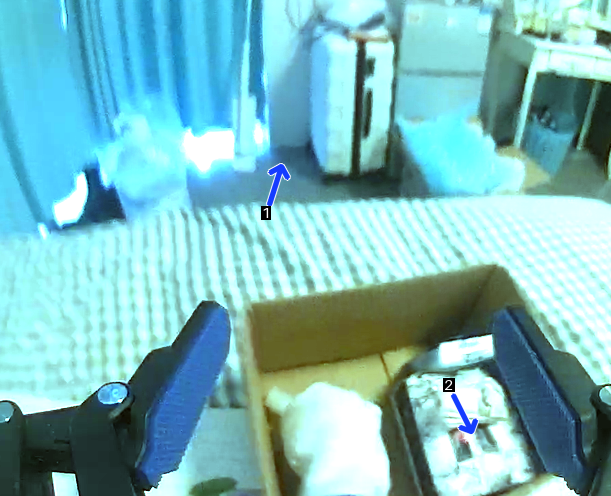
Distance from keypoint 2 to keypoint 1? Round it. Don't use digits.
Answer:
one hundred eighty centimetres
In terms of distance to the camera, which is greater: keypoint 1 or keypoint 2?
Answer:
keypoint 1
